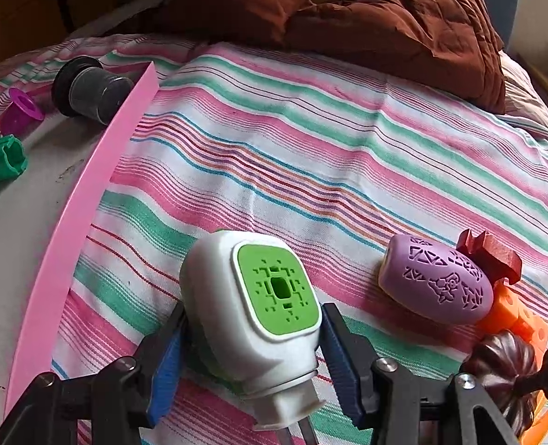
* **distance camera to the dark grey cylinder at <92, 92> (centimeters):** 17.0
* **line length the brown quilt at <377, 20> to the red block at <488, 255> (centimeters):** 27.4
* **farther from lens, the pink-rimmed white tray at <89, 197> or the magenta cup at <22, 113>:** magenta cup
* **the point at <95, 414> z-depth (centimeters):** 4.8
* **camera depth of the red block at <488, 255> (centimeters):** 12.9
* **the brown quilt at <377, 20> distance from lens (centimeters):** 25.0
